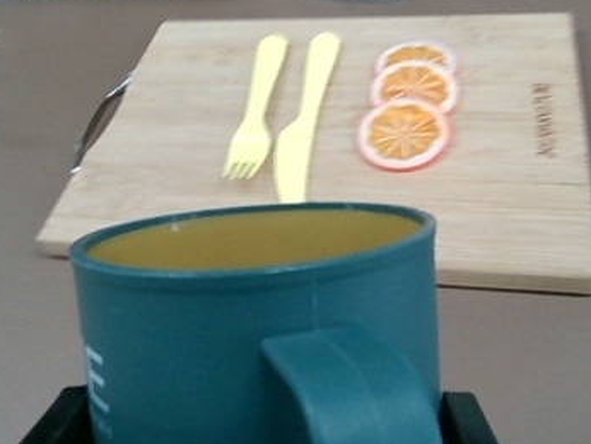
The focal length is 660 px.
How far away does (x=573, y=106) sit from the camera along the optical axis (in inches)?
16.14

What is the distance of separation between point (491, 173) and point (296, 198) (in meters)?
0.116

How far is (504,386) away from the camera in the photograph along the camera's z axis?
318 millimetres

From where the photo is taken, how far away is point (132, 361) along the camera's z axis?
108mm

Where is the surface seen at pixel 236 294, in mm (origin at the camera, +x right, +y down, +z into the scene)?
(-9, 11, 100)

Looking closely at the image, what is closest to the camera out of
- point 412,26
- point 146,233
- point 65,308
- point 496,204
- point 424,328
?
point 424,328

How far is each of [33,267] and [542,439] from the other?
1.021 ft

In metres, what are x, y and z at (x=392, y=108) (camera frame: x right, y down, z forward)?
(0.063, -0.074, 0.426)

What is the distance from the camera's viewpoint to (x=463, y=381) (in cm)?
32.4

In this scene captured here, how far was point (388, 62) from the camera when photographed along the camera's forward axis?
463 mm

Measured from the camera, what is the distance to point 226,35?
52.8 cm

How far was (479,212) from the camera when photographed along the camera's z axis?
36.9cm

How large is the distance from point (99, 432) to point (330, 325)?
50 millimetres

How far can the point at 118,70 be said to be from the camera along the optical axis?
55.1cm

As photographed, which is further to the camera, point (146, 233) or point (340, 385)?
point (146, 233)

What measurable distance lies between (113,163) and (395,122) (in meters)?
0.190

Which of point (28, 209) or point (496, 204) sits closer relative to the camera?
point (496, 204)

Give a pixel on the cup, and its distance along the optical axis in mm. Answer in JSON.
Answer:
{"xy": [205, 349], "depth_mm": 102}
